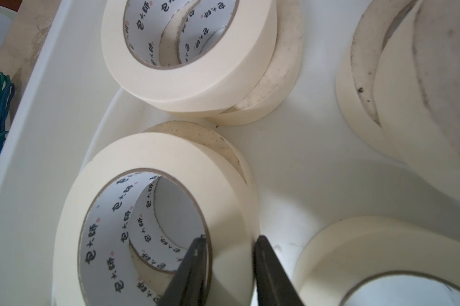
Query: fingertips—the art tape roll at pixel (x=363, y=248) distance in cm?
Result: Roughly 7.3 centimeters
